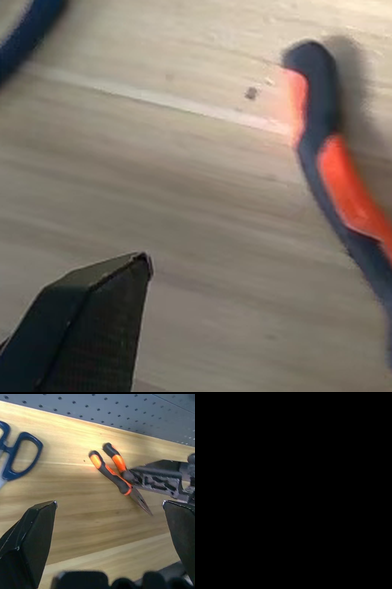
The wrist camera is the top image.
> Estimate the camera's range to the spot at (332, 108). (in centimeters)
15.6
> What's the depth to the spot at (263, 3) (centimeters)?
18.3
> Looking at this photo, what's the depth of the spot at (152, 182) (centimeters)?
18.2
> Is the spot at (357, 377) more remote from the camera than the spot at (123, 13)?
no
